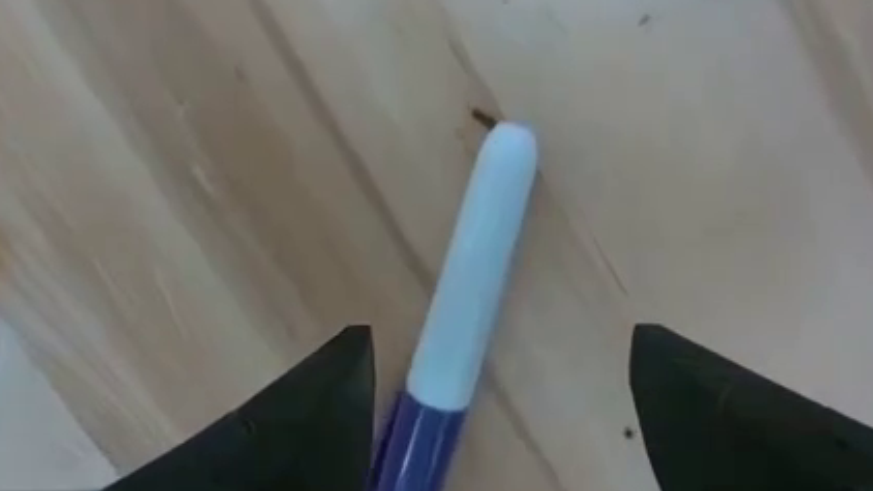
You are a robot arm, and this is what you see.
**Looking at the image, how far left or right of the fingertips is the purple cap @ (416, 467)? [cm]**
left: 1.5

